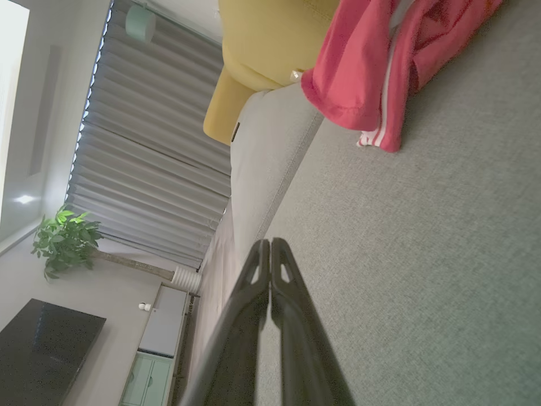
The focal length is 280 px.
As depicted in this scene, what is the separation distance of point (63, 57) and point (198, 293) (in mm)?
3078

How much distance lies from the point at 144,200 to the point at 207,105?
5.163ft

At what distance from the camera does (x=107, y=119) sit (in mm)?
3493

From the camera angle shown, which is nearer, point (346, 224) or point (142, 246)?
point (346, 224)

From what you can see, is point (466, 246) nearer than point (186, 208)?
Yes

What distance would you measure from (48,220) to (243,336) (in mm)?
4022

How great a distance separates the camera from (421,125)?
212 millimetres

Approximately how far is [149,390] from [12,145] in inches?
110.43

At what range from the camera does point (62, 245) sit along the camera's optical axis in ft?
9.83

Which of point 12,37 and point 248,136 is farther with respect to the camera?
point 12,37

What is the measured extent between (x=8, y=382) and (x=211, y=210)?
2802 mm

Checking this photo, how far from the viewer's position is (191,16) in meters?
2.64

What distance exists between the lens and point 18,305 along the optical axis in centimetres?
240.8

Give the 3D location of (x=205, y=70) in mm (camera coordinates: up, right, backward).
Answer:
(1629, -801, -3516)

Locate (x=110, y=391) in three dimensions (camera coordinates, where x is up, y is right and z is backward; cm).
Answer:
(-157.0, -133.9, -213.1)

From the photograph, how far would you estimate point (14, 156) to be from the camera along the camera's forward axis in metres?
2.87

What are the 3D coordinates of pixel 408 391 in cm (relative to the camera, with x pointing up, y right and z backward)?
(-10.5, 7.7, -14.4)

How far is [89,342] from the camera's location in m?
2.33

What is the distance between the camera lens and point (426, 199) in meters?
0.18

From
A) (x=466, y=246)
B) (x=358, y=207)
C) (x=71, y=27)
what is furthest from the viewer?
(x=71, y=27)

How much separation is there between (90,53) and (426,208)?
158.83 inches

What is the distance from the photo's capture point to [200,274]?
3.77 metres

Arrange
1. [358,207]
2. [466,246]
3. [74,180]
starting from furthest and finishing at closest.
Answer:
[74,180] → [358,207] → [466,246]
